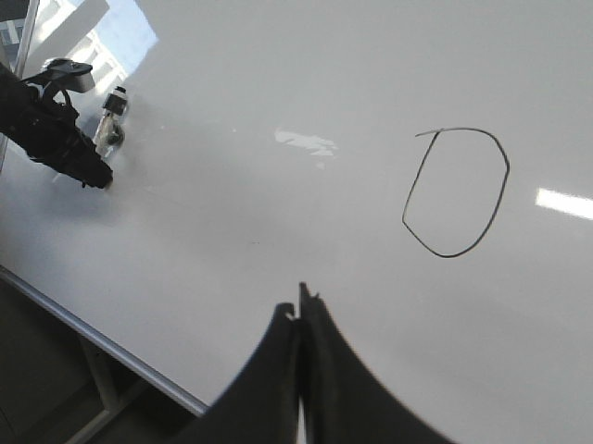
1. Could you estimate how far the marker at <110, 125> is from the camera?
It's roughly 23.4 inches from the lens.
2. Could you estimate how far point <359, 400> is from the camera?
It's roughly 2.8 inches from the lens.
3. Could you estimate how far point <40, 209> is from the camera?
It's roughly 27.5 inches from the lens.
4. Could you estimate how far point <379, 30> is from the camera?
It's roughly 17.4 inches from the lens.
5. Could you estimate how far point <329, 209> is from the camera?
It's roughly 17.8 inches from the lens.
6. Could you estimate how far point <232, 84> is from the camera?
It's roughly 20.7 inches from the lens.
